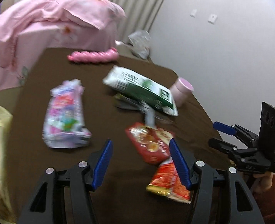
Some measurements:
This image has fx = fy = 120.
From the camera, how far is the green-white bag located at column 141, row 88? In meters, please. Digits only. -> 0.234
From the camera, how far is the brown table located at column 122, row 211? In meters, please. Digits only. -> 0.106
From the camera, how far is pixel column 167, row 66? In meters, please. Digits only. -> 1.297
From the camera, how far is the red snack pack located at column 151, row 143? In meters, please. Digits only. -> 0.176
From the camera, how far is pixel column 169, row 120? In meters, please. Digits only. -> 0.259
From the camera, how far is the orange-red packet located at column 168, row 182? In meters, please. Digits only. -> 0.129
